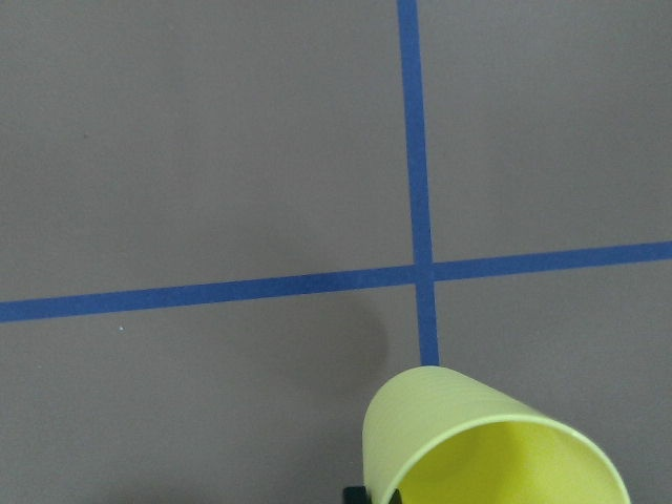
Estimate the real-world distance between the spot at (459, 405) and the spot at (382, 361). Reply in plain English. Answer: Straight-line distance, the spot at (459, 405) to the spot at (382, 361): 3.0 in.
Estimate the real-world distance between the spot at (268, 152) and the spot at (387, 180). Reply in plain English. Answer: Straight-line distance, the spot at (268, 152) to the spot at (387, 180): 2.3 in.
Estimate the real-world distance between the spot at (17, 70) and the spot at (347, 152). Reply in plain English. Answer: Straight-line distance, the spot at (17, 70) to the spot at (347, 152): 6.1 in.
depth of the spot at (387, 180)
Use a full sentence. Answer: The range from the camera to the spot at (387, 180) is 9.3 in.
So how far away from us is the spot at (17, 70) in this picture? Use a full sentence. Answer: Along the camera's viewing axis, the spot at (17, 70) is 8.6 in out.
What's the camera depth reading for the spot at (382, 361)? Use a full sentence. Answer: The distance from the camera to the spot at (382, 361) is 9.6 in.
